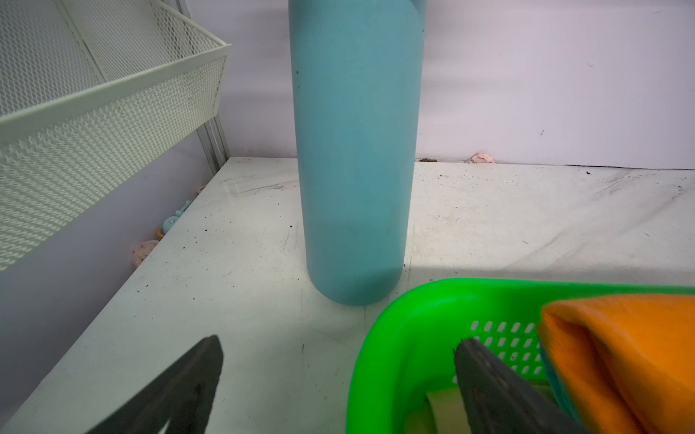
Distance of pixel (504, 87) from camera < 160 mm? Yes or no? No.
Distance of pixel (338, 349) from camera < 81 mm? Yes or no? No.
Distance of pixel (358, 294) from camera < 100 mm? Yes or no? No.
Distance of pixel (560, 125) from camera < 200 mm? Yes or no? No.
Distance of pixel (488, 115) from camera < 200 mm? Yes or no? No.
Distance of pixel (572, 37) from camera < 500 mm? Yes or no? Yes.
